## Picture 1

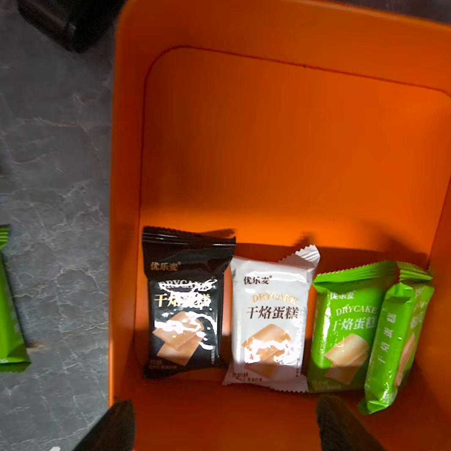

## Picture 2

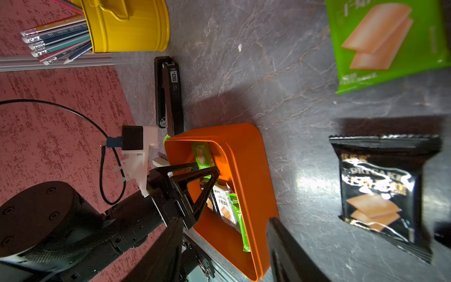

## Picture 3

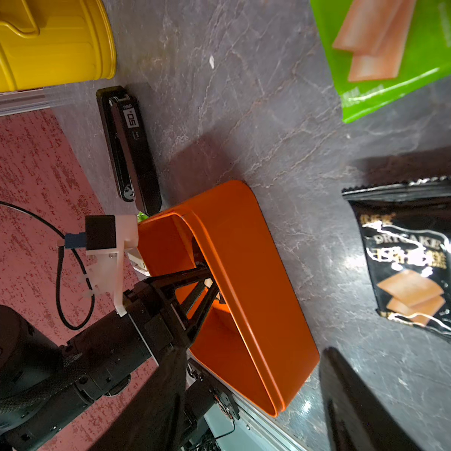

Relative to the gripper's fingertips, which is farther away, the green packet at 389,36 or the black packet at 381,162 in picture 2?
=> green packet
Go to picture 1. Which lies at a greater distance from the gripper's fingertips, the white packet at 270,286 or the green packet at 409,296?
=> green packet
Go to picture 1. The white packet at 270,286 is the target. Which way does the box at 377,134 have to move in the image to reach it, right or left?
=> left
